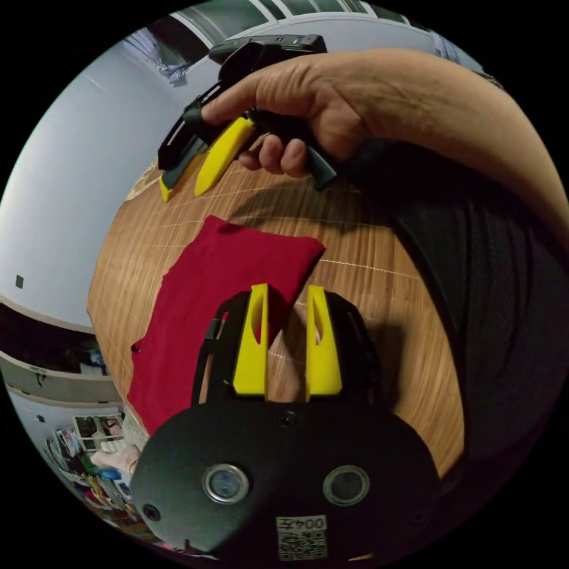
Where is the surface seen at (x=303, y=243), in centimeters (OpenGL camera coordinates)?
(2.9, 8.1, -28.1)

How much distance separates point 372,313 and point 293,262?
150mm

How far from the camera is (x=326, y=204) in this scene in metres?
0.300

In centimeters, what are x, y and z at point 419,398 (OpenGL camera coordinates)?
(19.7, -16.0, -17.0)

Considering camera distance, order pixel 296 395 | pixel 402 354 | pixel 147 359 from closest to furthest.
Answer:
pixel 402 354, pixel 296 395, pixel 147 359

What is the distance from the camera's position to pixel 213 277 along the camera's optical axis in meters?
0.328

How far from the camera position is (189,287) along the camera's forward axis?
13.54 inches

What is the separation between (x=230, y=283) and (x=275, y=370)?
17.5 cm

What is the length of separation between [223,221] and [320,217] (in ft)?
0.740

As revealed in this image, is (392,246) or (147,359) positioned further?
(147,359)

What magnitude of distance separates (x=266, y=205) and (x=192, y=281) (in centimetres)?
24.0

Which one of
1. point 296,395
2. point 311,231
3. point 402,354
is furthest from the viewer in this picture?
point 311,231

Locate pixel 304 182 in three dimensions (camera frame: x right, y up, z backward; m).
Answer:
(0.040, 0.244, -0.334)

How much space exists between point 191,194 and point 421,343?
2.491 feet

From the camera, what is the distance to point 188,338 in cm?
31.0

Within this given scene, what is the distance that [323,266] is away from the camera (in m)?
0.272

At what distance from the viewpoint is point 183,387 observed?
29.2 cm

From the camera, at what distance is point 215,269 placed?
33.2 cm

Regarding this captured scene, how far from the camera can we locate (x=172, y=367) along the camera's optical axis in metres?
0.312

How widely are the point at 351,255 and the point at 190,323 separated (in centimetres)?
34.1

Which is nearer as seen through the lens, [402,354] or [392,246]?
[402,354]

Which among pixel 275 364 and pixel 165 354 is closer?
pixel 275 364

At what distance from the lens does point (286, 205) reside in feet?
1.085
